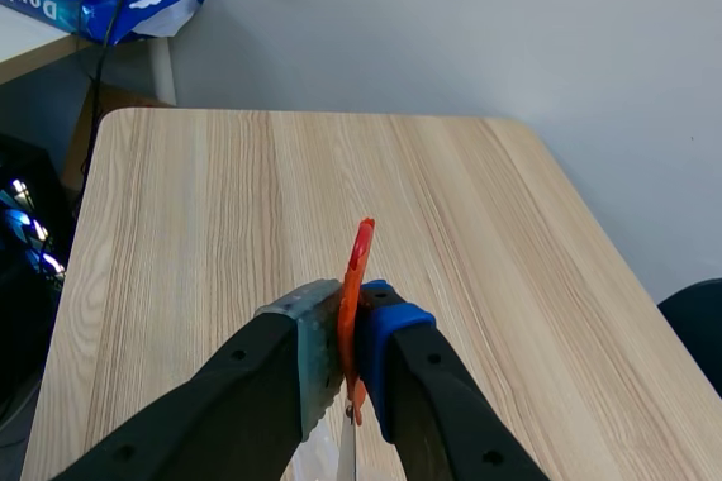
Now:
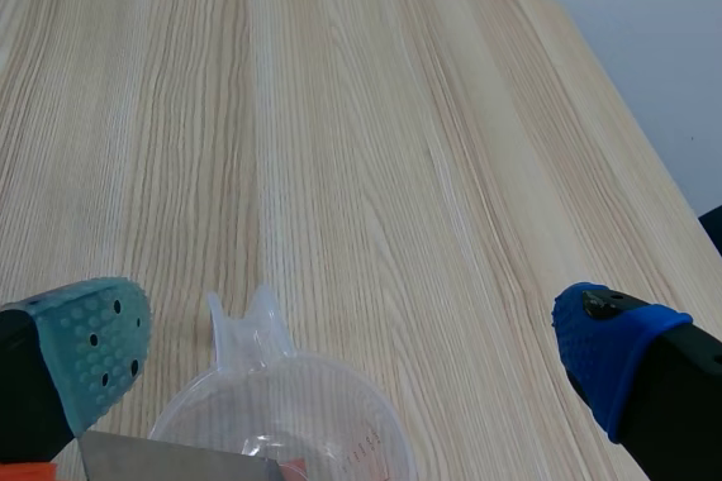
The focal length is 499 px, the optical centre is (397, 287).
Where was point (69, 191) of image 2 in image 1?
[165, 347]
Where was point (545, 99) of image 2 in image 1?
[520, 217]
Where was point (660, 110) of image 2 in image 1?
[627, 202]
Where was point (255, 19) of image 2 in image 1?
[284, 184]
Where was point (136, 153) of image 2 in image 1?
[209, 310]
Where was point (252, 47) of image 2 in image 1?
[285, 208]
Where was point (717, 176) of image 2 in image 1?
[687, 251]
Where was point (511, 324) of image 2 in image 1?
[503, 417]
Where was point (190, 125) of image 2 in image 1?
[246, 282]
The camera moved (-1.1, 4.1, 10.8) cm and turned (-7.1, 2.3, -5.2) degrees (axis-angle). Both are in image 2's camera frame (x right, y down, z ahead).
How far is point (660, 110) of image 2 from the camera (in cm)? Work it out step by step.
Same point in image 1: (627, 202)
Lens distortion: small
With the camera's turn undone = (627, 202) rotated by (7.1, -2.3, 5.2) degrees = (618, 160)
Parallax in y = 160 - 110 = 50 px
Pixels from centre = 160 - 287 = -127 px
Depth = (focal length · move down - pixels from centre · move ahead) / parallax = (499 · 4.1 - (-127) · 10.8) / 50 = (2045.9 - (-1371.6)) / 50 = 3417.5 / 50 = 68.3 cm
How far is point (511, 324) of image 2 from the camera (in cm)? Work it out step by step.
Same point in image 1: (503, 417)
Lens distortion: small
With the camera's turn undone = (503, 417) rotated by (7.1, -2.3, 5.2) degrees = (471, 360)
Parallax in x = 471 - 511 = -40 px
Pixels from centre = 471 - 397 = 74 px
Depth = (focal length · move right - pixels from centre · move ahead) / parallax = (499 · (-1.1) - 74 · 10.8) / (-40) = (-548.9 - 799.2) / (-40) = -1348.1 / (-40) = 33.7 cm
